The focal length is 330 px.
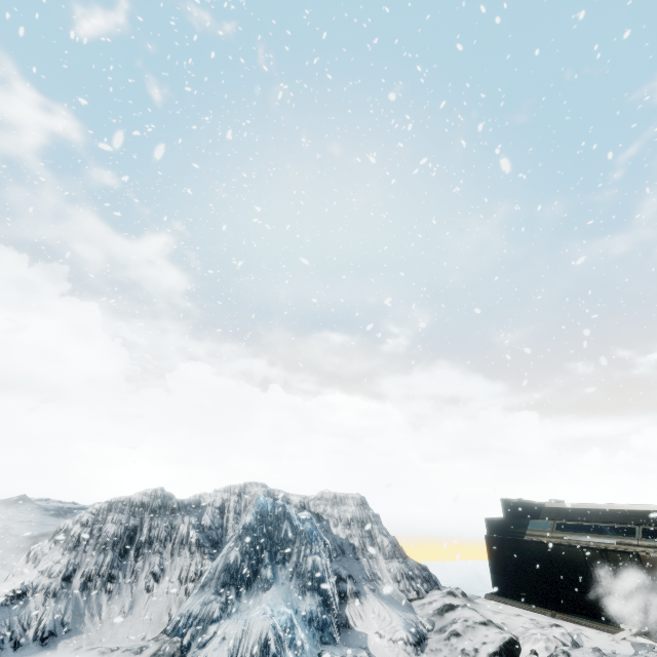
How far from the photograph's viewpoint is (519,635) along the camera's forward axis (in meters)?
12.7

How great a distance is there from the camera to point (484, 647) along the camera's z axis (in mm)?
12070

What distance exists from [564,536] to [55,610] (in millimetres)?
22440

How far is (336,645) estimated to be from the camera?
41.8 feet

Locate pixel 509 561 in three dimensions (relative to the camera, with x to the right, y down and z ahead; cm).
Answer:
(976, 1252, 1769)

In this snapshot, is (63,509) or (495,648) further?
(63,509)

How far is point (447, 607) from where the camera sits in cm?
1524

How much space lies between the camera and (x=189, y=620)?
487 inches

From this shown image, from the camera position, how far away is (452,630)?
13.2 metres

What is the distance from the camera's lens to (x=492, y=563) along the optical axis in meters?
18.4

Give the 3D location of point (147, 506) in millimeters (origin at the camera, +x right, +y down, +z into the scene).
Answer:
(-9721, 9556, 17625)

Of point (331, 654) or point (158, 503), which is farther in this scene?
point (158, 503)

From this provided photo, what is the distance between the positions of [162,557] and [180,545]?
34.9 inches

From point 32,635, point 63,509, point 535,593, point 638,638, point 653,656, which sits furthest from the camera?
point 63,509

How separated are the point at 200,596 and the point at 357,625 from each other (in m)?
6.76

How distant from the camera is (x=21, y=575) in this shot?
45.4 feet

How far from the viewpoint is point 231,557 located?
50.1 ft

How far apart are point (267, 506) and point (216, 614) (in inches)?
244

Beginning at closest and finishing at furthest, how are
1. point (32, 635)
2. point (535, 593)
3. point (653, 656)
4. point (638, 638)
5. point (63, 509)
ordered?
1. point (653, 656)
2. point (32, 635)
3. point (638, 638)
4. point (535, 593)
5. point (63, 509)

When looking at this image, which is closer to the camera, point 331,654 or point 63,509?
point 331,654

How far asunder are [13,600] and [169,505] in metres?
6.72

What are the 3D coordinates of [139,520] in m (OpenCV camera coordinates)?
(-9.72, 9.88, 16.86)

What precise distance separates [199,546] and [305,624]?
23.3 ft
